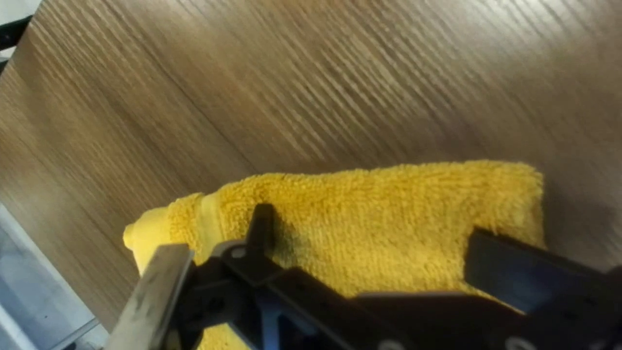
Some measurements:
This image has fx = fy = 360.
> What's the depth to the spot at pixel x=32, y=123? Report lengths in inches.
7.9 in.
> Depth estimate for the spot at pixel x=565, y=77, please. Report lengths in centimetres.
12.3 cm.
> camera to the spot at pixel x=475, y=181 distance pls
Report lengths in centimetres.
12.8 cm.
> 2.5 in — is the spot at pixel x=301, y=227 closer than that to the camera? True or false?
False.
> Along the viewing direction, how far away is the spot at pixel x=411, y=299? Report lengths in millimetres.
94 mm.
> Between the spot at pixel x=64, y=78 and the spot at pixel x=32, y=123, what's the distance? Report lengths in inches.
1.5 in.
